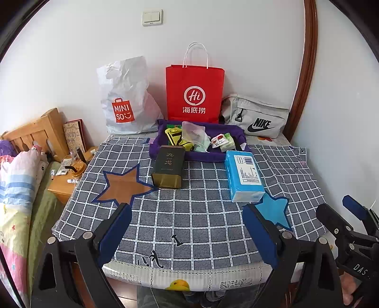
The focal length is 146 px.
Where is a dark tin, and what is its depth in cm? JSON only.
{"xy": [168, 165], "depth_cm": 38.3}
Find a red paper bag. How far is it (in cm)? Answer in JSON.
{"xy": [194, 94], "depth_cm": 53.5}
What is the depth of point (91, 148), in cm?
79.9
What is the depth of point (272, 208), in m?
0.356
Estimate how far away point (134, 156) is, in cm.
49.5
